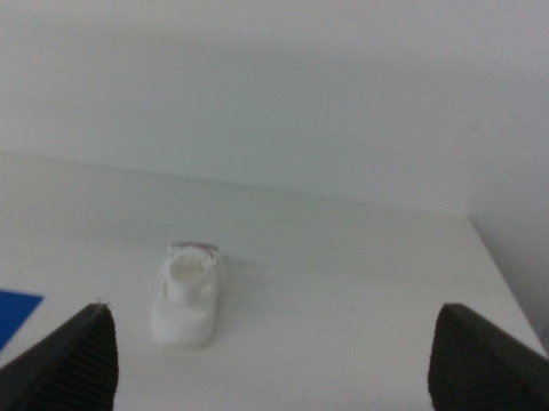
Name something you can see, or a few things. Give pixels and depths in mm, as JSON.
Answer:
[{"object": "shoe", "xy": [185, 296], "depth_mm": 369}]

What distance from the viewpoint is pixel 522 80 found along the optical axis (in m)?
0.585

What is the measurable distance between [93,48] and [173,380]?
15.91 inches

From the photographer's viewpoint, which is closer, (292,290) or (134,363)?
(134,363)

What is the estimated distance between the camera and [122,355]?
351 mm

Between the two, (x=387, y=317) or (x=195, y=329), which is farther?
(x=387, y=317)

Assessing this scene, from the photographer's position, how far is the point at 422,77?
585 millimetres

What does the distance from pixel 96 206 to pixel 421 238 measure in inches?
14.30

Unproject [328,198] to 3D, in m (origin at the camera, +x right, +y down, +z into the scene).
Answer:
(0.068, -0.009, 0.652)

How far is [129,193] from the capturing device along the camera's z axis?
594 millimetres

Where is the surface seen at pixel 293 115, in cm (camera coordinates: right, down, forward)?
(2.2, -10.5, 60.6)

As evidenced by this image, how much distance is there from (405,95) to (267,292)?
0.957 ft

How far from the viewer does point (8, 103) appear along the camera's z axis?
60.9cm

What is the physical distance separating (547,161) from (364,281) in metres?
0.292

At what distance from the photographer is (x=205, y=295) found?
1.247 ft

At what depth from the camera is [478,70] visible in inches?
22.87

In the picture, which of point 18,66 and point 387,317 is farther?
point 18,66

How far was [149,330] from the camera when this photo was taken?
1.237 ft
